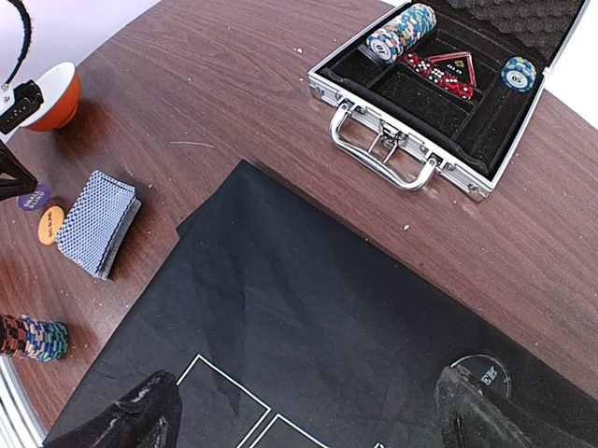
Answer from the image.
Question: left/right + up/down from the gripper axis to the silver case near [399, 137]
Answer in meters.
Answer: It's 0.083 m to the right and 0.050 m up in the gripper's frame.

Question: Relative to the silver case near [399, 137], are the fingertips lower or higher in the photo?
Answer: In the photo, the fingertips appear lower than the silver case near [399, 137].

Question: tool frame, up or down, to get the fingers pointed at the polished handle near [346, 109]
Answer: Move the gripper up.

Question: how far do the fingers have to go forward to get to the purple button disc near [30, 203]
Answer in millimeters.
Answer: 213 mm or so.

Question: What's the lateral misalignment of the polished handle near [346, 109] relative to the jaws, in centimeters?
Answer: Around 3.7 cm to the right.

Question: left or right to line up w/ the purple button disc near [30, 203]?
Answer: I'd say left.

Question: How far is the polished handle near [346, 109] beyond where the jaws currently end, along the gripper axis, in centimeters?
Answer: 23.2 cm forward.

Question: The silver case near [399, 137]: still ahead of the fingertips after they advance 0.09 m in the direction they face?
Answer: yes

